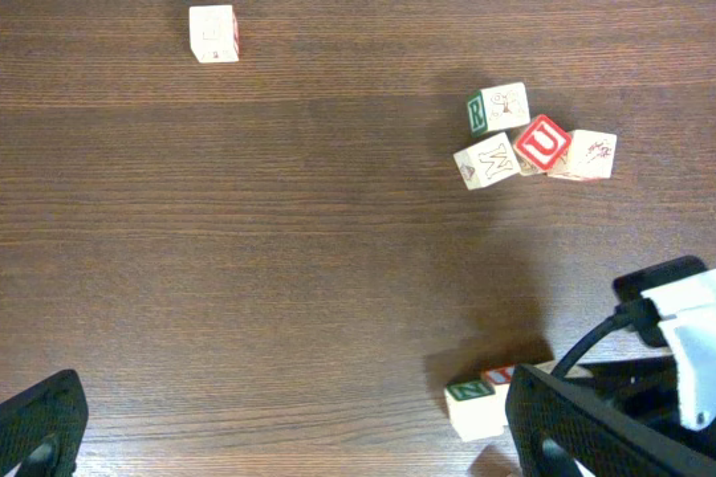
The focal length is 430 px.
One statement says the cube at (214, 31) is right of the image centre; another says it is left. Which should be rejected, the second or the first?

the first

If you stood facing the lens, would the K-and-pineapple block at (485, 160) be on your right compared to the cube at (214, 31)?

no

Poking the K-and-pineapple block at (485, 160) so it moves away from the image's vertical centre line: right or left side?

left

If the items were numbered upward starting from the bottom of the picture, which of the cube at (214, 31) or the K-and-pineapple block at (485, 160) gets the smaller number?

the K-and-pineapple block

